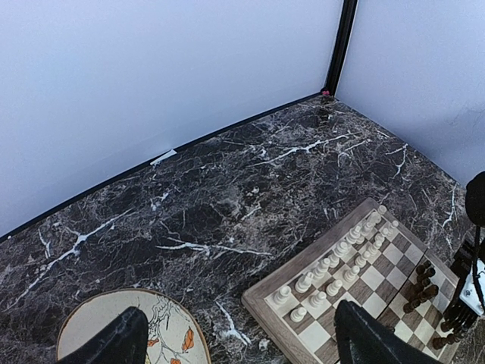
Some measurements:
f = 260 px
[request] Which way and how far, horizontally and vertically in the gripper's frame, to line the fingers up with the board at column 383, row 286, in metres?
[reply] The gripper should go 0.204 m to the right and 0.170 m down.
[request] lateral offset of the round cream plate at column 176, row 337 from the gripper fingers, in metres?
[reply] Looks like 0.075 m to the left.
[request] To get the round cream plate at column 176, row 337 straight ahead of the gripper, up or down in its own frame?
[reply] Go down.
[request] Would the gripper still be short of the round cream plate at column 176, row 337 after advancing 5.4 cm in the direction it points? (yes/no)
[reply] yes
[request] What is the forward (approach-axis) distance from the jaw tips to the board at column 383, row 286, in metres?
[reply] That'd be 0.160 m.
